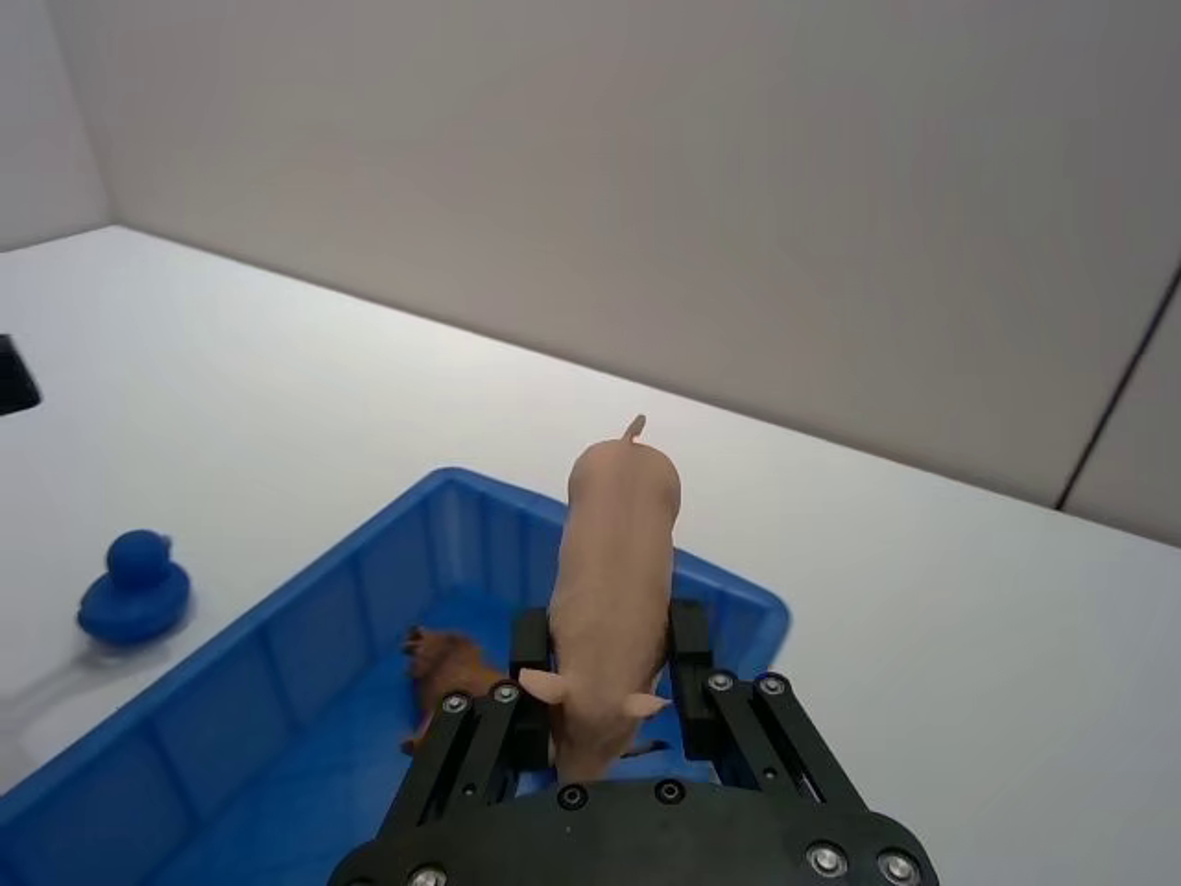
breadth of the blue duck doll seen at (135, 587) = 4 centimetres
further back: the blue duck doll seen at (135, 587) or the pale pink pig doll seen at (617, 552) = the blue duck doll
